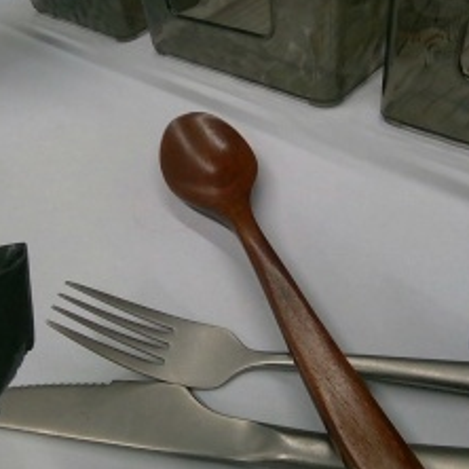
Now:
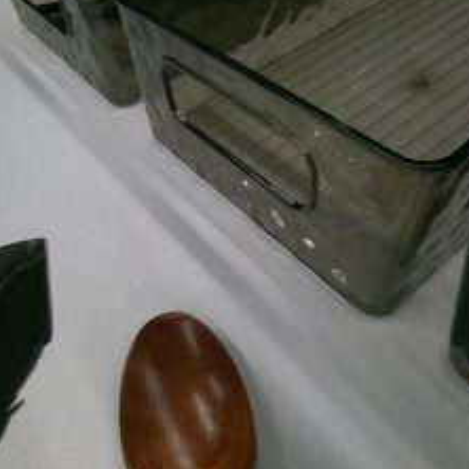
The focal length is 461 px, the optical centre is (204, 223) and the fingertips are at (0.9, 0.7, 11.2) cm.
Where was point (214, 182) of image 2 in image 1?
[206, 61]
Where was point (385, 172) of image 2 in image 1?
out of view
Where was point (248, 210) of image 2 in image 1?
[232, 70]
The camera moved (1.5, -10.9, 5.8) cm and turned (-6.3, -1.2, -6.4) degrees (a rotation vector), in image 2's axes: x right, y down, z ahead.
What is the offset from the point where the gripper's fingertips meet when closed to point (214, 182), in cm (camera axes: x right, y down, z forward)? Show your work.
In image 1: (206, 61)
Lens distortion: small
With the camera's turn undone = (206, 61) rotated by (6.3, 1.2, 6.4) degrees = (238, 3)
Shift in y = 3 - 182 = -179 px
Pixels from centre = 3 - 223 = -220 px
Depth = (focal length * move down - pixels from centre * move ahead) / shift = (461 * (-10.9) - (-220) * 5.8) / (-179) = (-5024.9 - (-1276)) / (-179) = -3748.9 / (-179) = 20.9 cm
Right of the camera = (x - centre x) * depth / focal length = (214 - 204) * 20.9 / 461 = 0.5 cm
Down from the camera = (y - centre y) * depth / focal length = (182 - 223) * 20.9 / 461 = -1.9 cm
From the fingertips = (right, down, depth) - fingertips = (0.5, -1.9, 20.9) - (0.9, 0.7, 11.2) = (-0.4, -2.6, 9.7) cm
Between the fingers? no
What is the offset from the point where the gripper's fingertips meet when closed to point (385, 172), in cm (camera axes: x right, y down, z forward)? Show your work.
In image 1: out of view, so can't triangulate
Depth ~ 11.6 cm
Right of the camera = (x - centre x) * depth / focal length = (385 - 204) * 11.6 / 461 = 4.6 cm
Down from the camera = (y - centre y) * depth / focal length = (172 - 223) * 11.6 / 461 = -1.3 cm
From the fingertips = (right, down, depth) - fingertips = (4.6, -1.3, 11.6) - (0.9, 0.7, 11.2) = (3.7, -2.0, 0.4) cm
Between the fingers? maybe
